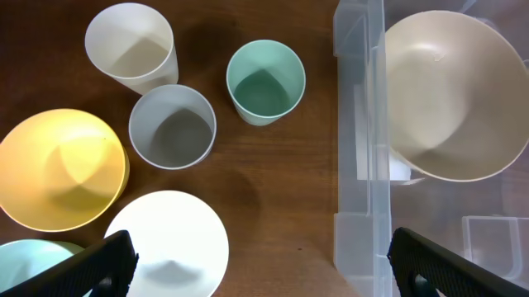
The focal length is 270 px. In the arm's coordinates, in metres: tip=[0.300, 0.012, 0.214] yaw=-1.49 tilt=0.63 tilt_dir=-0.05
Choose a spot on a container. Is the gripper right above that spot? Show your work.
Container: pixel (459, 214)
Spot straight below the gripper: (245, 209)
Offset right in the image ≈ 0.277 m
Offset up in the image ≈ -0.005 m
Image right, in the arm's axes = (cos(yaw), sin(yaw)) = (cos(-1.49), sin(-1.49)) = (0.081, -0.997)
Image up, in the arm's axes = (-sin(yaw), cos(yaw)) = (0.997, 0.081)
Move = offset right × image right + offset up × image up = 0.277 × (0.081, -0.997) + (-0.005) × (0.997, 0.081) = (0.017, -0.277) m
Target = tip + move = (0.300, 0.012) + (0.017, -0.277) = (0.317, -0.265) m
Length of the move = √(0.017² + (-0.277)²) = 0.278 m
Lined up (within 0.02 m)? 0.278 ≥ 0.02, so no
